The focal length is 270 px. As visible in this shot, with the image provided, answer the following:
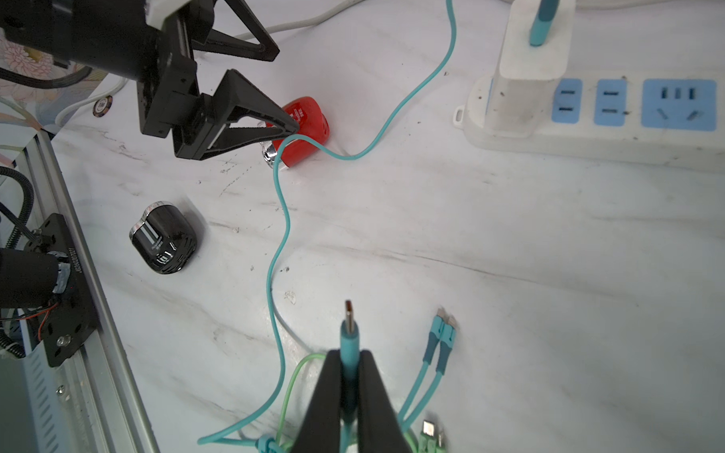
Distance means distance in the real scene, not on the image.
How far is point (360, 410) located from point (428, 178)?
7.61 inches

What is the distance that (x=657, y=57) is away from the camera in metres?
0.211

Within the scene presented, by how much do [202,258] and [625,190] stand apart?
14.60 inches

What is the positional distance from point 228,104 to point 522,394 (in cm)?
25.2

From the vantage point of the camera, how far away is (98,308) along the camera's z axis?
307mm

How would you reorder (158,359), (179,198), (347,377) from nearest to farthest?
(347,377), (158,359), (179,198)

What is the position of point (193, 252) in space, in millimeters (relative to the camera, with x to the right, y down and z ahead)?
(-186, 26, 285)

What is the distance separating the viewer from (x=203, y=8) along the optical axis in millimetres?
150

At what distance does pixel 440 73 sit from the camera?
0.842 feet

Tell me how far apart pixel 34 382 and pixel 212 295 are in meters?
0.266

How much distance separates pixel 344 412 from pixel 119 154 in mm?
474

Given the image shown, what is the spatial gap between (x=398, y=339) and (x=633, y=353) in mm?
143

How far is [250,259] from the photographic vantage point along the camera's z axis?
0.265m

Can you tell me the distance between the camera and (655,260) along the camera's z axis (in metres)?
0.183

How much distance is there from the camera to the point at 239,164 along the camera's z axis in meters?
0.299

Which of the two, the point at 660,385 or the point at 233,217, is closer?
the point at 660,385

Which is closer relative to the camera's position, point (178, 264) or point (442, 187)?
point (442, 187)

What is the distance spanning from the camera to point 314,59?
1.005 feet

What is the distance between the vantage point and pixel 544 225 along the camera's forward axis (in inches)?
8.03

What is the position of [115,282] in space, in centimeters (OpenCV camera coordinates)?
(-29.8, 6.2, 30.8)

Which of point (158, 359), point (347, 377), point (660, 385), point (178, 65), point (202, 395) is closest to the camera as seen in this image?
point (347, 377)

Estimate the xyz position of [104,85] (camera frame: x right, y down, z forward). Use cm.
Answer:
(-44.0, -22.4, 42.4)

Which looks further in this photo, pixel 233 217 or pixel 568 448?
pixel 233 217
